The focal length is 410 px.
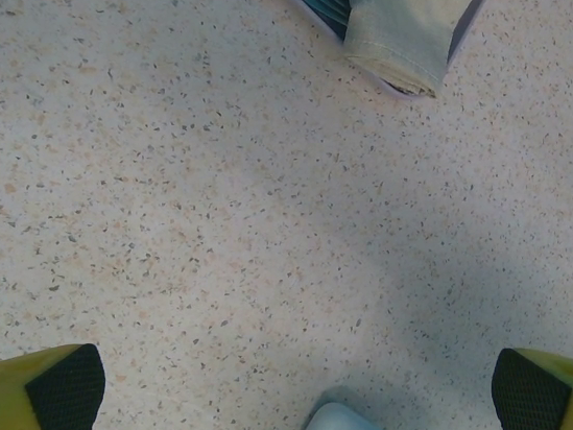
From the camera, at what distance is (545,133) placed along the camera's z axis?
0.354 meters

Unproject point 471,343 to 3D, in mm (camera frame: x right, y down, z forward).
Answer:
(150, 104, 325)

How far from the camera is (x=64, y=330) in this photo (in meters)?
0.206

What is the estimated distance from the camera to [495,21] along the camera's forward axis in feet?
1.061

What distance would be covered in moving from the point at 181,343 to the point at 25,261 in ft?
0.297

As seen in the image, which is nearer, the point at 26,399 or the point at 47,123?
the point at 26,399

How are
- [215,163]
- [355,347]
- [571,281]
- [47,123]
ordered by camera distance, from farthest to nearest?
[571,281] → [355,347] → [215,163] → [47,123]

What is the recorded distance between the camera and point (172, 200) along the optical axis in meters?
0.226

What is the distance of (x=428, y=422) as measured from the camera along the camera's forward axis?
12.16 inches

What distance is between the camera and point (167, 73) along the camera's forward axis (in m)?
0.222

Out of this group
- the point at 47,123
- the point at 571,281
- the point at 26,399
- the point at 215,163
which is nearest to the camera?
the point at 26,399

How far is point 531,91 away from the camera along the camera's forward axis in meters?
0.344

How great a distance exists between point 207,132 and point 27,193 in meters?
0.095

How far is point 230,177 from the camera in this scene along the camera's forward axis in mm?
239

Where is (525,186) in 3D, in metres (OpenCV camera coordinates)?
(0.206, -0.025, 0.345)

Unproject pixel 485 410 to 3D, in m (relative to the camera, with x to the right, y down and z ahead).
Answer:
(0.167, 0.164, 0.335)

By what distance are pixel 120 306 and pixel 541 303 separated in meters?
0.350

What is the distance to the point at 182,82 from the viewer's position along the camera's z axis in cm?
22.6

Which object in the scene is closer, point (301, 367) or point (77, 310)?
point (77, 310)

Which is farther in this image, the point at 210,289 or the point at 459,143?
the point at 459,143

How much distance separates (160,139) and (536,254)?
0.328m

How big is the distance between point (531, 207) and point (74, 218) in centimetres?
35.2

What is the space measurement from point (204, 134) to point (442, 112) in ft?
0.595
